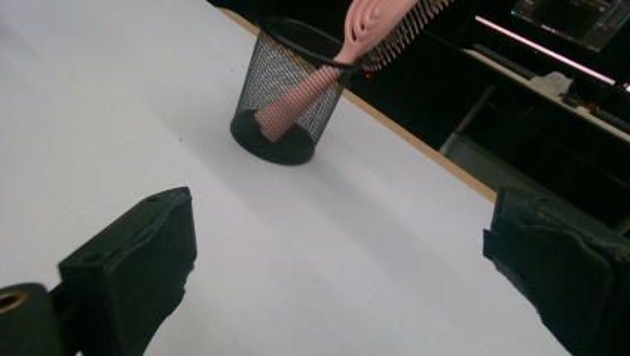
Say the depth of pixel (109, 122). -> About 0.237 metres
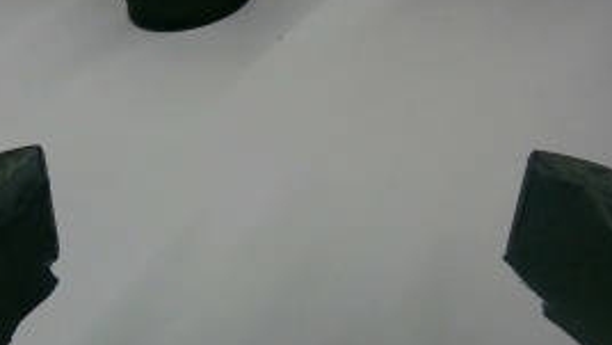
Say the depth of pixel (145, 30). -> About 0.299 metres
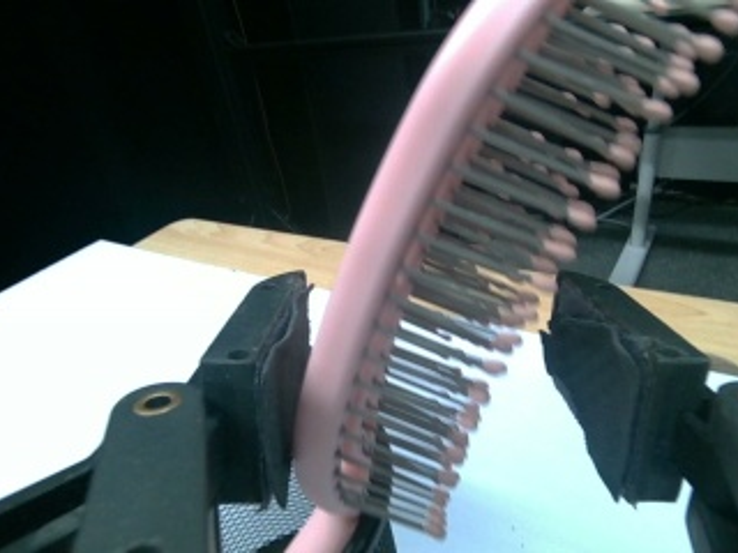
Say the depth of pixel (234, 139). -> About 1.329 metres
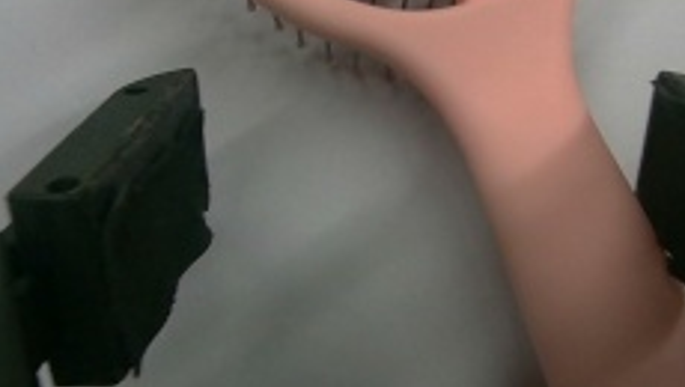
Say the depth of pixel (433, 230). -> About 0.117 metres
